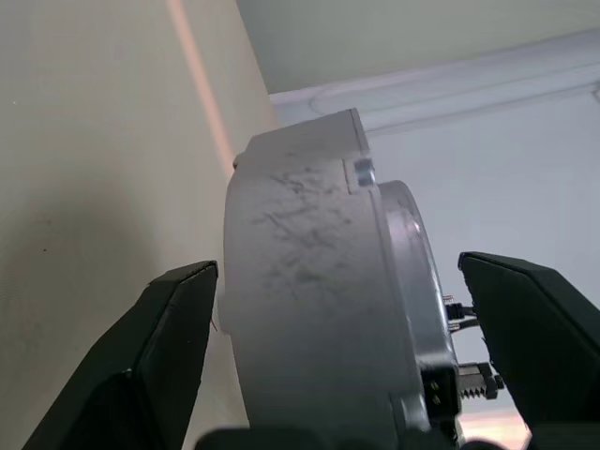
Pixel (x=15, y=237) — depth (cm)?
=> 10.1 centimetres
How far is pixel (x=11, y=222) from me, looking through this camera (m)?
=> 0.101 metres
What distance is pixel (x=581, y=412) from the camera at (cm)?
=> 6.2 centimetres
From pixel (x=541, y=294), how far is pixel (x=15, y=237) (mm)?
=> 130 millimetres
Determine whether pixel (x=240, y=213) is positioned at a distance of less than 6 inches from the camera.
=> yep
